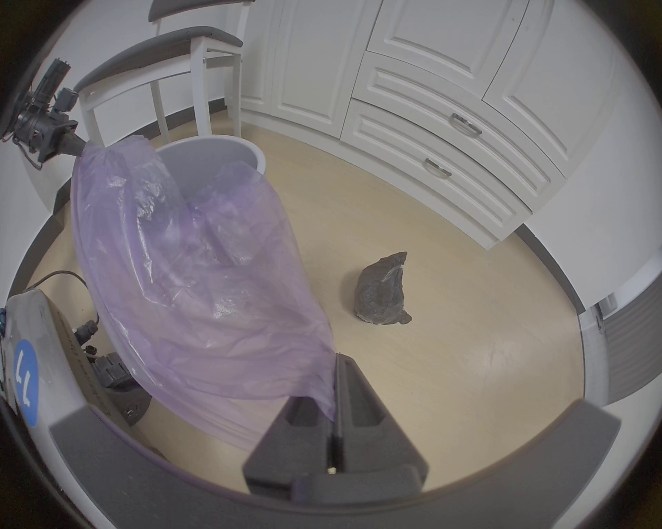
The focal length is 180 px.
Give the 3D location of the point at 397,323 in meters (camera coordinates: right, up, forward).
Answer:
(0.149, -0.132, 0.378)

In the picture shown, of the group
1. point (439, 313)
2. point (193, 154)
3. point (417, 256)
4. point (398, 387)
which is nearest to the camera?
point (193, 154)

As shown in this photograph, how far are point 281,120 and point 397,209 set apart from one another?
2.295 ft

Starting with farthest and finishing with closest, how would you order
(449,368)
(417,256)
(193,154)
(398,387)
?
1. (417,256)
2. (449,368)
3. (398,387)
4. (193,154)

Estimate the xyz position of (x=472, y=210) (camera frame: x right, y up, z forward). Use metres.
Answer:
(0.544, 0.211, 0.562)

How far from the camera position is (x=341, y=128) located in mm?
612

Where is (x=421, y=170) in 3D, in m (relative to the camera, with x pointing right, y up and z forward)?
(0.339, 0.353, 0.580)

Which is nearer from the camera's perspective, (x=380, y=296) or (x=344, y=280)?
(x=380, y=296)

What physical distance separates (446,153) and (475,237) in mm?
372

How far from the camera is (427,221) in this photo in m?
0.617

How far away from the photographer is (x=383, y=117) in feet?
1.667

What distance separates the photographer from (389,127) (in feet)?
1.722

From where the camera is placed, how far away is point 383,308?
256 millimetres

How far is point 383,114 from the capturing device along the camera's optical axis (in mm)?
499

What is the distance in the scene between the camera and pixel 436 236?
1.922 ft

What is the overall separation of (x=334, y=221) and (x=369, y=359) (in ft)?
1.185

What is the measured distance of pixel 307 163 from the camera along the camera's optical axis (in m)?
0.652

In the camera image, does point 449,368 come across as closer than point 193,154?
No

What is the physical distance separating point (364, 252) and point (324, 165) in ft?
1.430

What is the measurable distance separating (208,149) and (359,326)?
431 millimetres

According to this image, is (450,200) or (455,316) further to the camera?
(450,200)

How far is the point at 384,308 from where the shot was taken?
0.843 ft

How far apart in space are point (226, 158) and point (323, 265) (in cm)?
29.2
